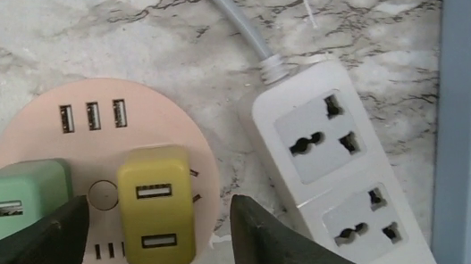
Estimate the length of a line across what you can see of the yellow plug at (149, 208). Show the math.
Actual size ≈ 2.5 cm
Endpoints: (120, 211), (192, 204)
Size in pixels = sqrt((192 - 120)^2 + (211 - 204)^2) = 72 px
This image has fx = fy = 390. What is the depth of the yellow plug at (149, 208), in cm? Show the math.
Depth = focal length * actual size / size in pixels = 390 * 2.5 / 72 = 13.5 cm
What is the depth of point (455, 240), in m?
0.196
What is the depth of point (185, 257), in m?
0.142
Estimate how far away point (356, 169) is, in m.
0.180
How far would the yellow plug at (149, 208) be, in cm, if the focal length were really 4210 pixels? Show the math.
Depth = focal length * actual size / size in pixels = 4210 * 2.5 / 72 = 146.2 cm
